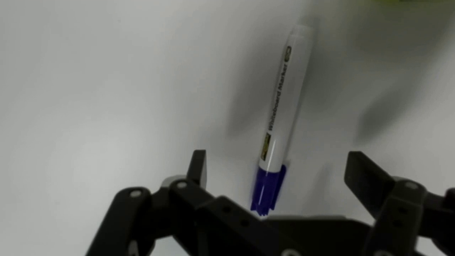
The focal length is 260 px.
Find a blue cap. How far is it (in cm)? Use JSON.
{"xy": [269, 180], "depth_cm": 18.5}
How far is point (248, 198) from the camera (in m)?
0.206
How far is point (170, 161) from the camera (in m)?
0.197
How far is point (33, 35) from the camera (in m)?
0.168
